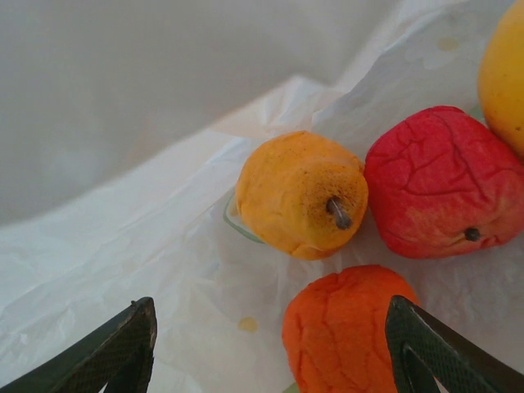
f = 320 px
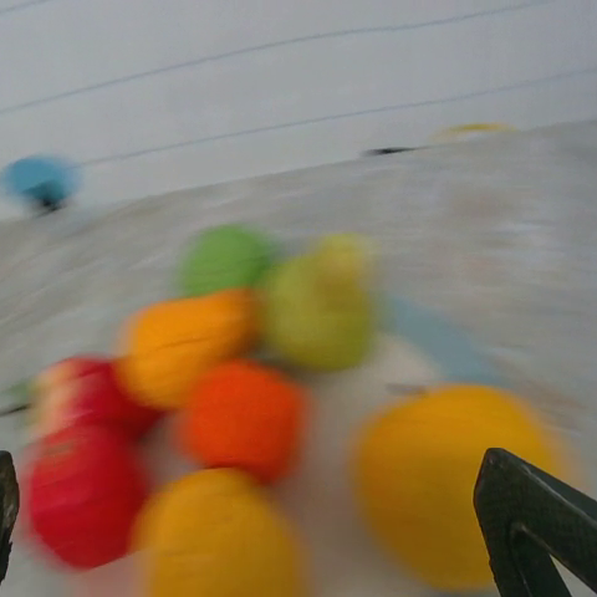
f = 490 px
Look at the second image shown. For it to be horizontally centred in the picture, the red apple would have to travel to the right.
